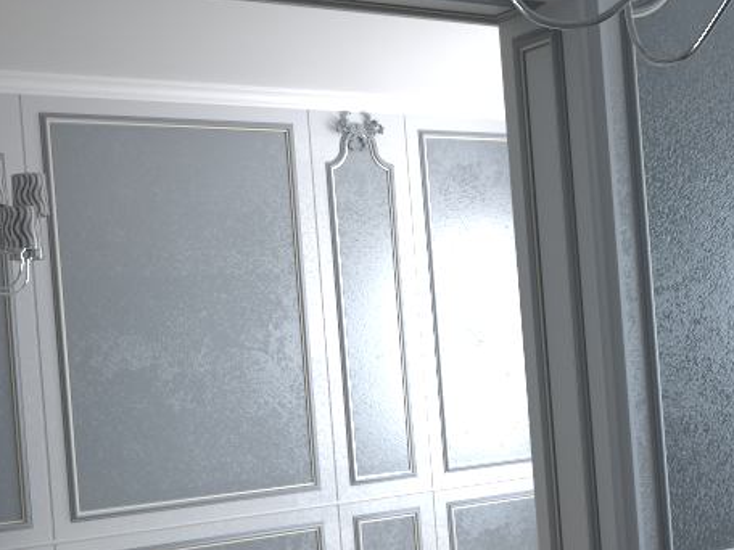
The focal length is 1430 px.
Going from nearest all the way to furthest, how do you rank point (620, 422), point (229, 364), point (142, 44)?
point (620, 422) < point (142, 44) < point (229, 364)

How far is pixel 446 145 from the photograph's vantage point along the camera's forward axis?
7.79 metres

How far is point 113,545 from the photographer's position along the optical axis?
21.5 feet

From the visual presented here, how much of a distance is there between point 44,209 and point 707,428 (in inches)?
95.6

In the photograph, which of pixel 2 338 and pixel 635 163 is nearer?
pixel 635 163

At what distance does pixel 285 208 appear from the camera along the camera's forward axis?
7.22 m

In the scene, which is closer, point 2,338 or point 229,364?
point 2,338

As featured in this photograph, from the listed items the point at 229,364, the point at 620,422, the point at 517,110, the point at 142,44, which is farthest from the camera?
the point at 229,364

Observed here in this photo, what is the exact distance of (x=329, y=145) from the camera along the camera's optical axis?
739cm

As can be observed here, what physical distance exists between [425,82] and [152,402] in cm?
210

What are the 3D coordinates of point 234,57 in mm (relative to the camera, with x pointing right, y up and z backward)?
(-579, 958, -6451)

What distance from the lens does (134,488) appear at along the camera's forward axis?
262 inches

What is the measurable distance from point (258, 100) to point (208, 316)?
3.64ft

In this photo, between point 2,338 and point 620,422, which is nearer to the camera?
point 620,422

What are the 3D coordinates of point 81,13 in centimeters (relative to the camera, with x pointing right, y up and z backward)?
(-107, 98, -558)

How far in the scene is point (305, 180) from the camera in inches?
287

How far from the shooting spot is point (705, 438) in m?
3.61

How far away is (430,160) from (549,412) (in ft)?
13.8

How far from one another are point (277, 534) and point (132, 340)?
3.93 feet

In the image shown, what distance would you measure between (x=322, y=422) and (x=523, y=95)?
3.77 metres

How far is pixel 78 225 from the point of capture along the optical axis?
6.64m

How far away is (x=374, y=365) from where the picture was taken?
7.40m

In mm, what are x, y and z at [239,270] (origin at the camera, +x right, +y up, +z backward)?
(-619, 16, -7043)
